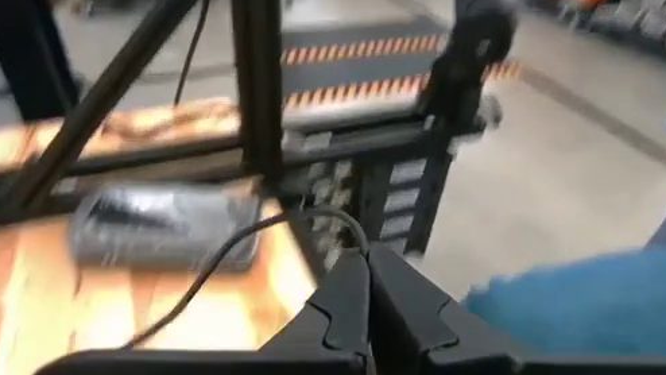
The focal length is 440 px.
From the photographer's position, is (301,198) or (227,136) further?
(227,136)

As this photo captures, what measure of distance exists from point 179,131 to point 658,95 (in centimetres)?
306.8

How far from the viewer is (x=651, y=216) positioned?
5.663 feet

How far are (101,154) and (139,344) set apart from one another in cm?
24.0

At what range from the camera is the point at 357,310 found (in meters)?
0.071

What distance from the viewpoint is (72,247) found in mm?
357

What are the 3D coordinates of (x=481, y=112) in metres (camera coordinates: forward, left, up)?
(0.565, -0.190, 0.096)

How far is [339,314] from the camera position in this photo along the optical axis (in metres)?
0.069

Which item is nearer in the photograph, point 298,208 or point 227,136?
point 298,208

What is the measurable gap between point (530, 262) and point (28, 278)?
57.81 inches

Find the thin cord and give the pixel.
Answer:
[324,211]

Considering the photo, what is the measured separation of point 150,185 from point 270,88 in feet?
0.482

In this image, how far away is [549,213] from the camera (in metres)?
1.696

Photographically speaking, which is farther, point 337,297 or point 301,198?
point 301,198

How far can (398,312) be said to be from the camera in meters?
0.073

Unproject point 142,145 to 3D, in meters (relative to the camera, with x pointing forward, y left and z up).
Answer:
(0.492, 0.218, 0.049)

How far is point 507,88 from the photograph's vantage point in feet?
8.492

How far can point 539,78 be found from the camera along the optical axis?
274.9 centimetres
